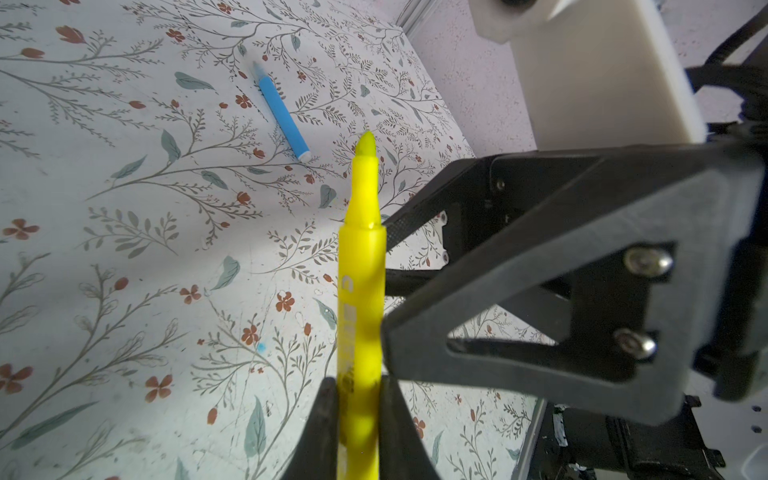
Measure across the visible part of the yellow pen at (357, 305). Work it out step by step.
Physical size ~ 1.4 cm
Edges: (338, 305), (384, 306)
Size in the image = sqrt((384 - 338)**2 + (306 - 305)**2) = 46 px
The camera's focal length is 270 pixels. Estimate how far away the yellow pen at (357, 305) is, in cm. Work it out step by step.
Depth = focal length * physical size / size in the image = 270 * 1.4 / 46 = 8.2 cm
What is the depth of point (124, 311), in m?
0.17
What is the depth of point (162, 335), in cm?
17.3
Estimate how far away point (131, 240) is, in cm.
18.3
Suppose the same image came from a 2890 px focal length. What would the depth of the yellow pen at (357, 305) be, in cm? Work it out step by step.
Depth = focal length * physical size / size in the image = 2890 * 1.4 / 46 = 88.0 cm
